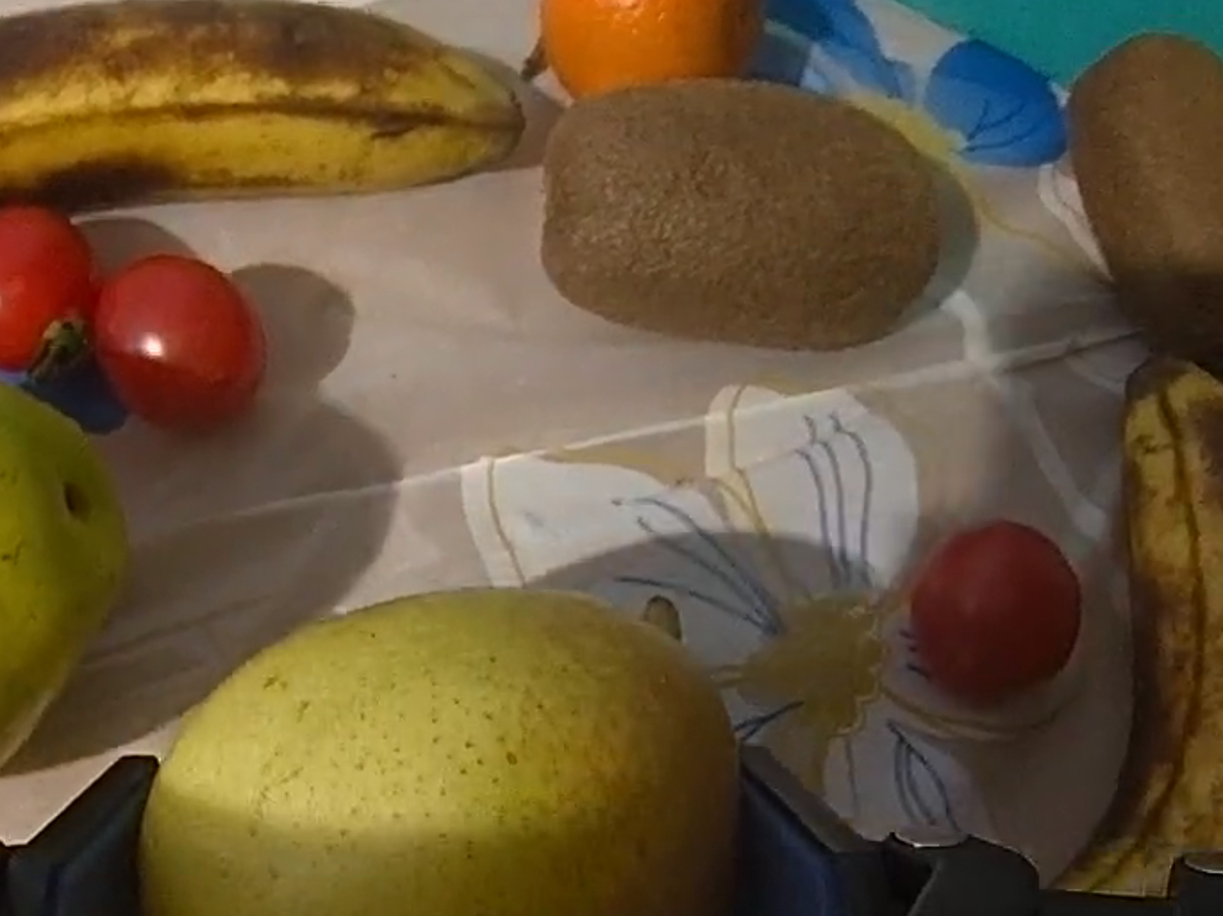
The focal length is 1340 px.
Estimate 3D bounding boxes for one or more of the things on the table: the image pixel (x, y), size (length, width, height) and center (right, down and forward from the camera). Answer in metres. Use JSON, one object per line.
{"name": "red cherry tomato", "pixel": [995, 611], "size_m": [0.025, 0.024, 0.021], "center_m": [0.059, 0.026, 0.205]}
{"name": "red cherry tomato", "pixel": [179, 345], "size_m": [0.024, 0.023, 0.020], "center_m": [-0.065, -0.015, 0.197]}

